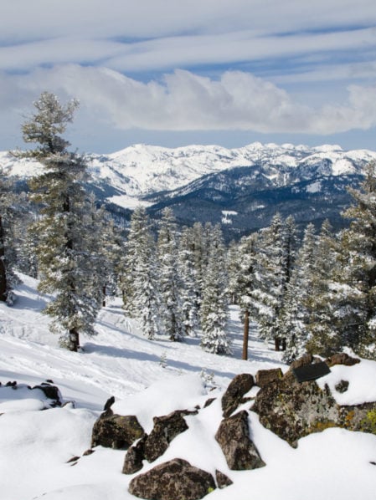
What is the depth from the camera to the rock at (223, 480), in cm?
578.5
